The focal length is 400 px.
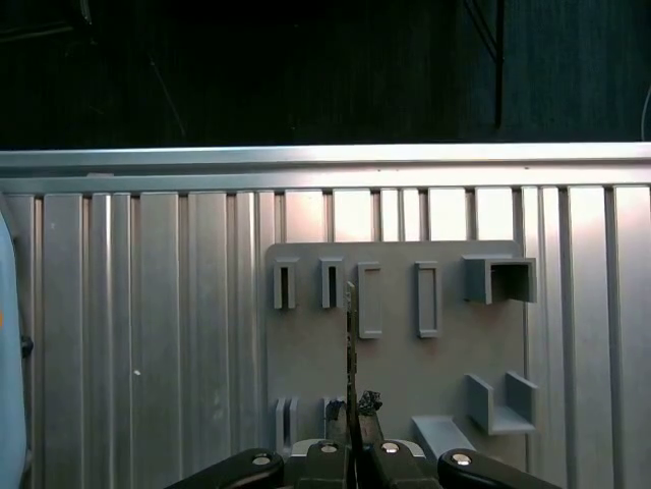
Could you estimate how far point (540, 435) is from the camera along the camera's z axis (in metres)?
0.33

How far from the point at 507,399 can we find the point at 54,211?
395 millimetres

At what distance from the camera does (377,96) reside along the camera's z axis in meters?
1.17

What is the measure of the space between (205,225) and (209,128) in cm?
91.3

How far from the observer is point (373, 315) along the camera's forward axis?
1.037 ft

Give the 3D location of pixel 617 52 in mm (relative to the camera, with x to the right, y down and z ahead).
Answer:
(890, -597, 1207)

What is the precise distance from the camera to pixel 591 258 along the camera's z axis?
335 mm

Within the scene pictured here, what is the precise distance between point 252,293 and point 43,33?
1190 millimetres

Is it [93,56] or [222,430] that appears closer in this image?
[222,430]

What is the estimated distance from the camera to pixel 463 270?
325 mm

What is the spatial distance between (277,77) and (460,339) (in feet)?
3.40

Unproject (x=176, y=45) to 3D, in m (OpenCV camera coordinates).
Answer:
(-0.425, -0.589, 1.151)

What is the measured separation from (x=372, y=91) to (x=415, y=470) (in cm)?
118.7

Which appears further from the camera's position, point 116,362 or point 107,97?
point 107,97

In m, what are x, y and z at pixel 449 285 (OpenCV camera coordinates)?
(0.101, 0.029, 0.326)

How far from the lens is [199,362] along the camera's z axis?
326 millimetres

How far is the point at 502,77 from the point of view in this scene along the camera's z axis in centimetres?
118.5

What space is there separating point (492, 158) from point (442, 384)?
190mm

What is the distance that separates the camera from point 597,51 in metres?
1.20

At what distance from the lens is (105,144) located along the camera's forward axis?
1.14 metres

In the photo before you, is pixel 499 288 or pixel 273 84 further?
pixel 273 84
